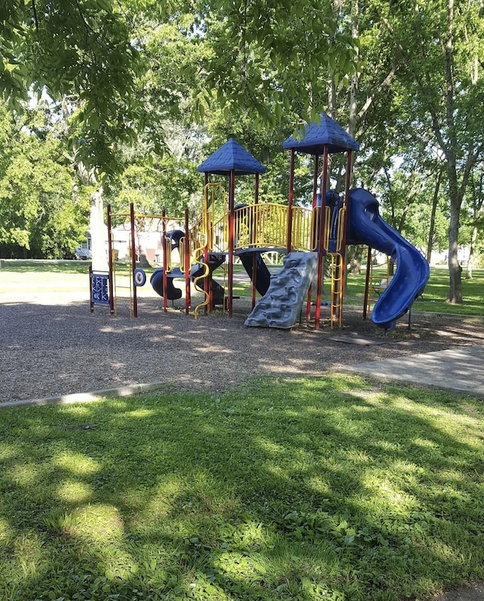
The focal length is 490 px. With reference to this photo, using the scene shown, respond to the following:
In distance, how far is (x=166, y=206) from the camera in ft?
129

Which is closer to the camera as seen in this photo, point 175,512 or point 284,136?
point 175,512

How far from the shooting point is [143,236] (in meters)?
53.3

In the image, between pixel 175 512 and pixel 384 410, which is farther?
pixel 384 410

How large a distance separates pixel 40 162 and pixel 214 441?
24113 millimetres

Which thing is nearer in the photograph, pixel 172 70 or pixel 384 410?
pixel 384 410

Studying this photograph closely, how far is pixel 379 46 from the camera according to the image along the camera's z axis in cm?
1995

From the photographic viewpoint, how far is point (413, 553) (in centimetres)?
255

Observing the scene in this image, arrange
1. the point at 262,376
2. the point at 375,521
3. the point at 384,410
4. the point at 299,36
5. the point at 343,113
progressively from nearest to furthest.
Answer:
the point at 375,521
the point at 299,36
the point at 384,410
the point at 262,376
the point at 343,113

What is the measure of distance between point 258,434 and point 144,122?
2.88m

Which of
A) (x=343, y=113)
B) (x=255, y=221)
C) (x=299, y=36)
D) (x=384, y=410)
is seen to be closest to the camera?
(x=299, y=36)

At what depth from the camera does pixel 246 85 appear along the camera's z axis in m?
3.76

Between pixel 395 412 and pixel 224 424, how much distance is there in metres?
1.72

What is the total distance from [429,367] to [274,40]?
519 cm

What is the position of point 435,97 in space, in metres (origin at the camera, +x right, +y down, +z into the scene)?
(6.75, -7.08, 17.11)

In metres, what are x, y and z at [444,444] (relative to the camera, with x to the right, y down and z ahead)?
(1.65, 1.17, 4.01)

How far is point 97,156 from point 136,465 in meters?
2.56

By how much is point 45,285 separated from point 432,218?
768 inches

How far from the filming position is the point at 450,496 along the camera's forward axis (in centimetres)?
314

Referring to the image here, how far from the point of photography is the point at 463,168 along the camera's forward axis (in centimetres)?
2297

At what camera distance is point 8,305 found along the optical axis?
14.6 meters

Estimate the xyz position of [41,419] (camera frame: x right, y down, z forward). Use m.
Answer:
(-1.78, 1.07, 4.38)

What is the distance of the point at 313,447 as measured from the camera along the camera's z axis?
387cm
